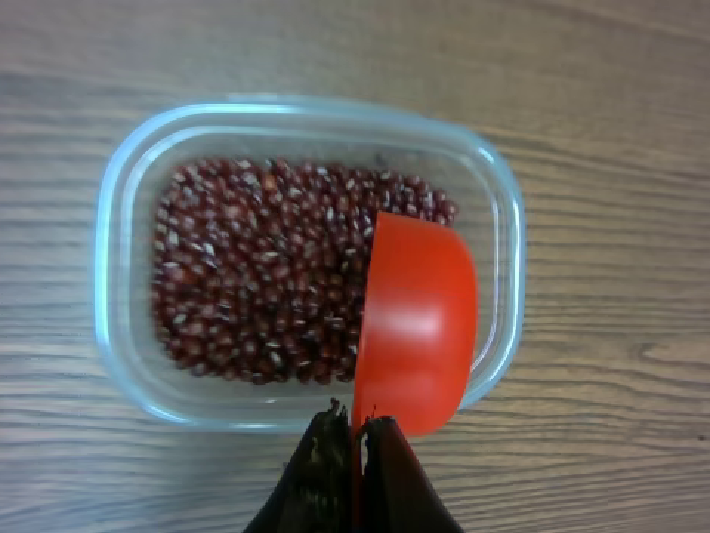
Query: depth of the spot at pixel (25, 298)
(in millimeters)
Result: About 214 mm.
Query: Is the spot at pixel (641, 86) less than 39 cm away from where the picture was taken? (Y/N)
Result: Y.
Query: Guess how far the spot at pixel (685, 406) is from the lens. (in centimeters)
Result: About 30.4 cm.
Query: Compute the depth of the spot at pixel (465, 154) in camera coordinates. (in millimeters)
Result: About 187 mm.
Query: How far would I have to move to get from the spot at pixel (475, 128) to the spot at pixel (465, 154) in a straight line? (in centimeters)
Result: About 8.9 cm.
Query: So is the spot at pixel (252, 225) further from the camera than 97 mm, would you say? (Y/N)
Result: Y.
